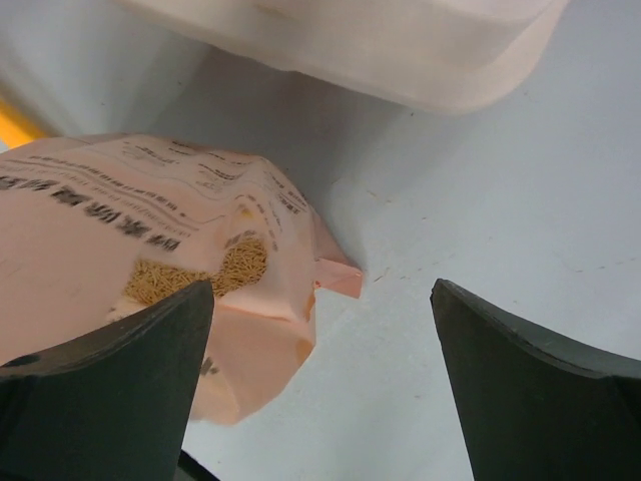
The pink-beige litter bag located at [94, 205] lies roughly 9.6 cm from the fingertips.
